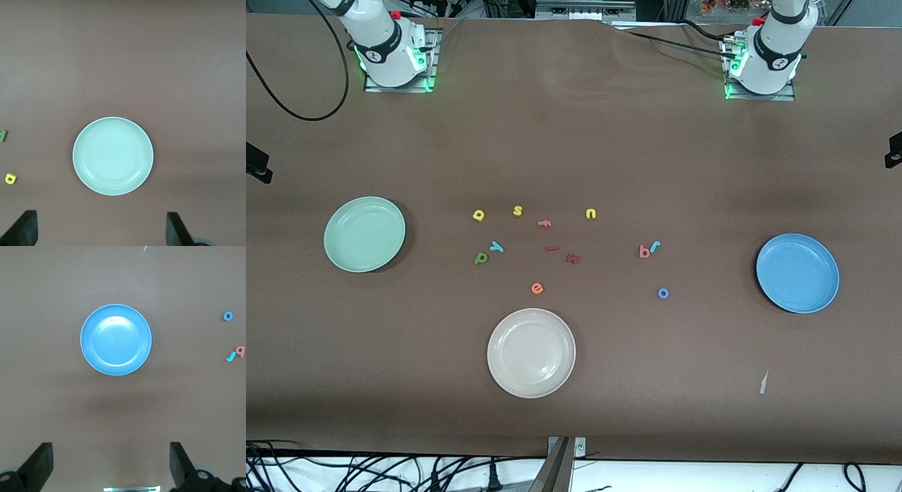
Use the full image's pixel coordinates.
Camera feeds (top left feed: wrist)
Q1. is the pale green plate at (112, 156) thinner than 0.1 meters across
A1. no

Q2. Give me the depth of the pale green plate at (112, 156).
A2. Its depth is about 56.0 centimeters.

